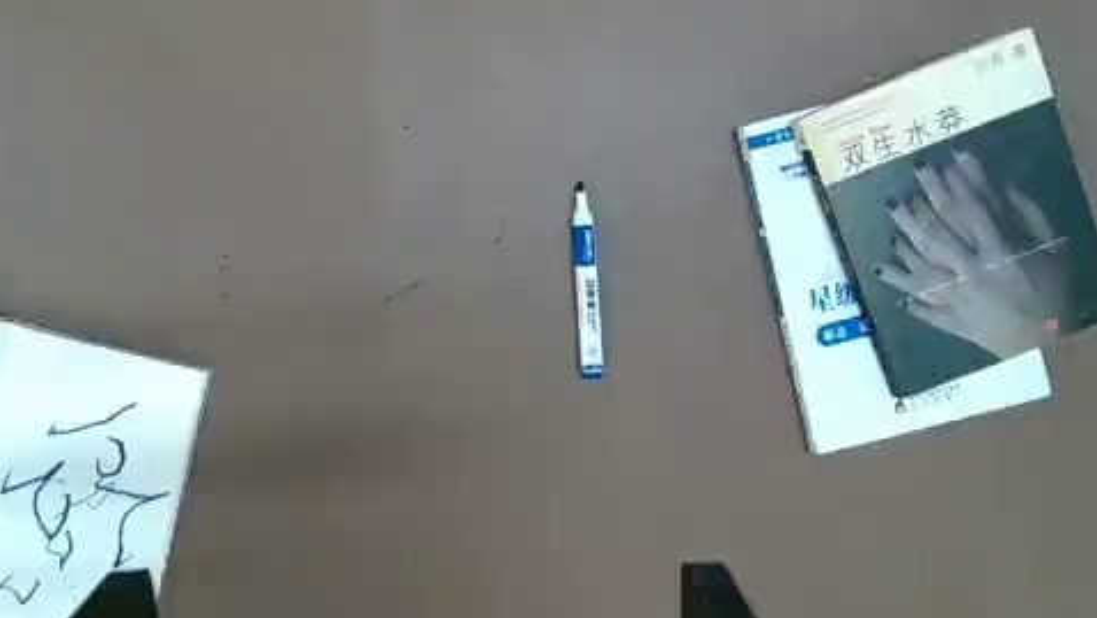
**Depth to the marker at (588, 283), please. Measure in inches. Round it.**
24 in

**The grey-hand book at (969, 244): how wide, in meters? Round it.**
0.16 m

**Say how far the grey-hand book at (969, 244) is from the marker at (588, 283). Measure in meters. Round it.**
0.26 m

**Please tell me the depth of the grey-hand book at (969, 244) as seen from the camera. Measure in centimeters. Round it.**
60 cm

